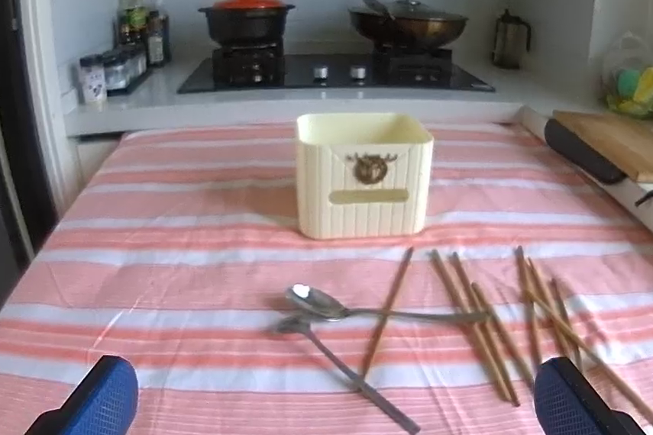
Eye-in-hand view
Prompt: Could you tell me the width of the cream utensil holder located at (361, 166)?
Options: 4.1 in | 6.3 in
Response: 6.3 in

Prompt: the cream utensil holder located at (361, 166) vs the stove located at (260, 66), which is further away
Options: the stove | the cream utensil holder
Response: the stove

